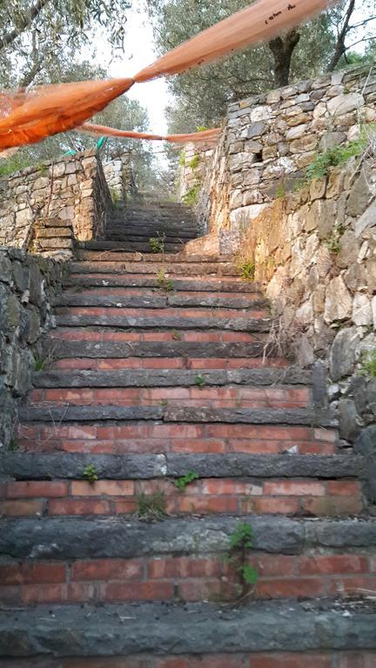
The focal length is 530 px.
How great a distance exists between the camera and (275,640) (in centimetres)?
180

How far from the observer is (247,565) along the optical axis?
2053 mm

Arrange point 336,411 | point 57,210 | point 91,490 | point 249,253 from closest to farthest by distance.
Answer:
point 91,490 → point 336,411 → point 249,253 → point 57,210

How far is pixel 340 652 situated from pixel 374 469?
0.80 meters

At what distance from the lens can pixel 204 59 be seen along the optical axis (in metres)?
4.15

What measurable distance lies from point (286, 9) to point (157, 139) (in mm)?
4102

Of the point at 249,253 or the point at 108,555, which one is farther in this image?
the point at 249,253

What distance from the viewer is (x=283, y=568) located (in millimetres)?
2111

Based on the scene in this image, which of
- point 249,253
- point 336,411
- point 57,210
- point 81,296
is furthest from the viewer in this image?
point 57,210

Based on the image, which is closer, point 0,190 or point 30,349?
point 30,349

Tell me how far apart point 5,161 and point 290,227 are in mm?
7339

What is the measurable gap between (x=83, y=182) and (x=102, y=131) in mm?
759

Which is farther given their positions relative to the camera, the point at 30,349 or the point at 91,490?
the point at 30,349

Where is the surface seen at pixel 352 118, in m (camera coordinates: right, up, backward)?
(1.89, 2.47, -6.09)

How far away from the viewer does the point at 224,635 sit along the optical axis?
1798 millimetres

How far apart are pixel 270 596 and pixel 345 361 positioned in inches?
47.1

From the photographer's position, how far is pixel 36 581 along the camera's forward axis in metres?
2.04

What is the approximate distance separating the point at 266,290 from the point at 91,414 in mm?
2044

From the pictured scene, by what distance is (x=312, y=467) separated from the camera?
8.24 ft

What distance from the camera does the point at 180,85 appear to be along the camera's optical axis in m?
11.0

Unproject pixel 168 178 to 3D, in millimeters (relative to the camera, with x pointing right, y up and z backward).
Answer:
(-644, 5107, -17469)

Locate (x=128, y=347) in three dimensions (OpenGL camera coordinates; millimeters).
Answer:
(-390, -88, -3477)

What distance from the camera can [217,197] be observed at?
7.63 m
